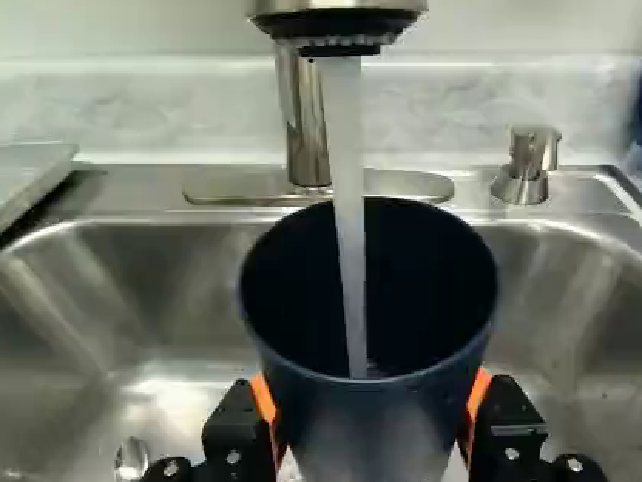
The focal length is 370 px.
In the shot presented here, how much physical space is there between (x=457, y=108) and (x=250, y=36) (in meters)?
0.209

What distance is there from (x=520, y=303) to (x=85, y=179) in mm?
424

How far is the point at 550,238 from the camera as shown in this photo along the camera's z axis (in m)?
0.269

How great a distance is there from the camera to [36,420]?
0.324 m

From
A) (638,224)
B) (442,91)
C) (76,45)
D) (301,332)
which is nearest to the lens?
(301,332)

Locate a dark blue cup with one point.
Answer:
(378, 444)

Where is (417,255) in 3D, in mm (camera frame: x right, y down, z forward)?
(35, 6, 129)

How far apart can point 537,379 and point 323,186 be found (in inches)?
10.69

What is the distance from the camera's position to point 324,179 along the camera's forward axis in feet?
1.068

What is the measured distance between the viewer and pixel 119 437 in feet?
1.220

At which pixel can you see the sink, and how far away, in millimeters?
(45, 376), 335 millimeters

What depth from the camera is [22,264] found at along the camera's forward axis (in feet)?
1.062

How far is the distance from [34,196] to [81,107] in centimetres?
11.9

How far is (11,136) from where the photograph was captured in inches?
17.61

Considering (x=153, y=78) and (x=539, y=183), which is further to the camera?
(x=153, y=78)

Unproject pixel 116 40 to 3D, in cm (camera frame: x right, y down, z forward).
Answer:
(-19.1, -18.6, 40.2)

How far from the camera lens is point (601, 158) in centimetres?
34.5

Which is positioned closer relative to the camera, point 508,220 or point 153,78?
point 508,220

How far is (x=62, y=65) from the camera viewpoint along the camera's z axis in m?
0.407

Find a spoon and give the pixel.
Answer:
(131, 462)
